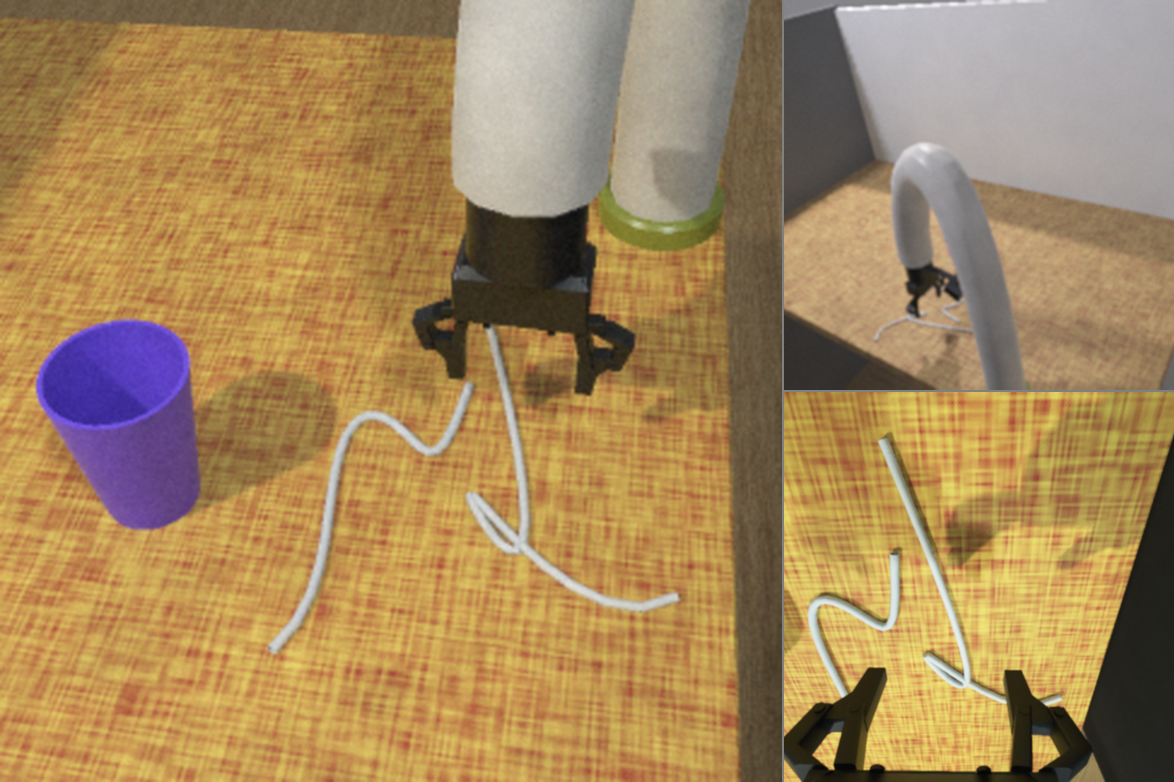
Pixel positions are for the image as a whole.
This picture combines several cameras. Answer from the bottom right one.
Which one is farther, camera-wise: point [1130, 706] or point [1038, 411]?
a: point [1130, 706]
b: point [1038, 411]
a
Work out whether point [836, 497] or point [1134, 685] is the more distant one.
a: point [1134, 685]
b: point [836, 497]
a
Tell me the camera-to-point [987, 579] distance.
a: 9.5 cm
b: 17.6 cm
b
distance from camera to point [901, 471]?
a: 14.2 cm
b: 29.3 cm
a
